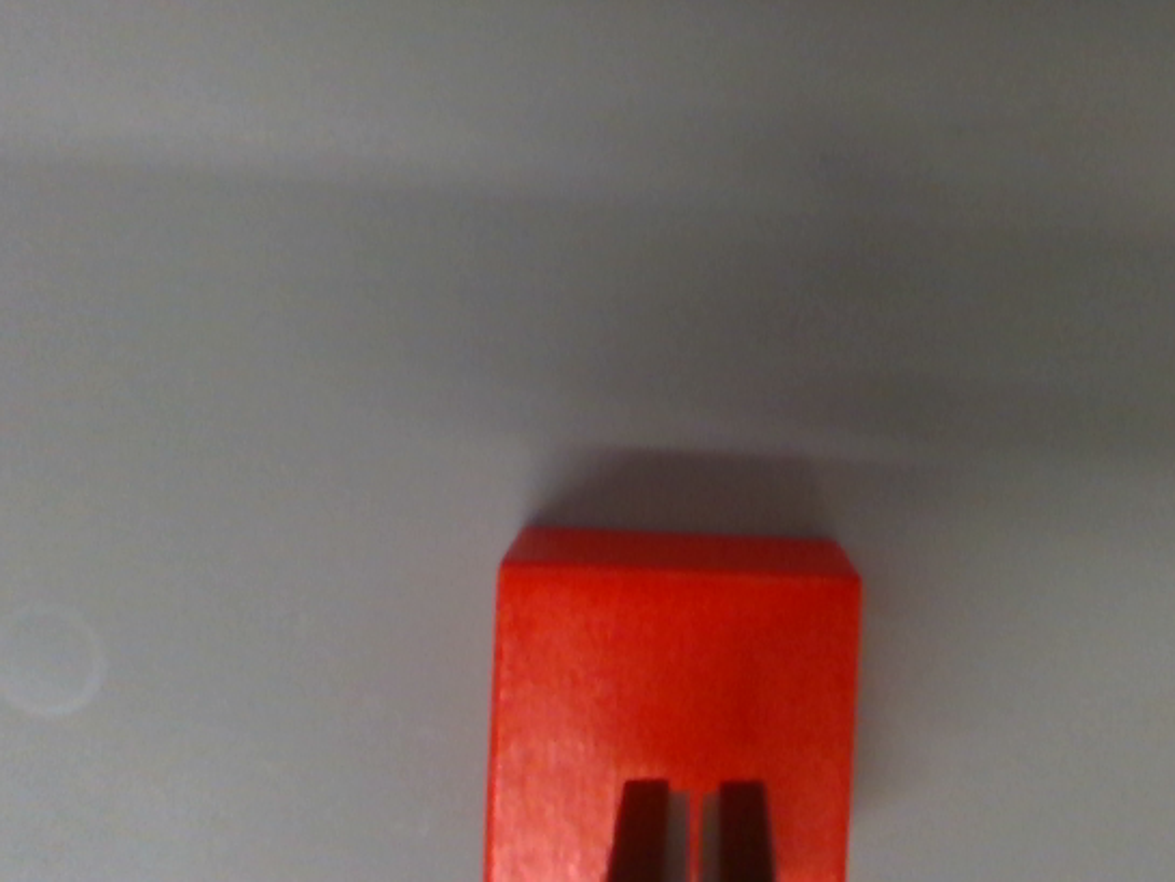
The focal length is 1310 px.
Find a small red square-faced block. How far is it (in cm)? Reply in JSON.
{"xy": [686, 660], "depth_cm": 15.9}
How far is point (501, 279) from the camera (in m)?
0.174
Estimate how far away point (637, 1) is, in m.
0.170
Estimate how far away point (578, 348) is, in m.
0.175
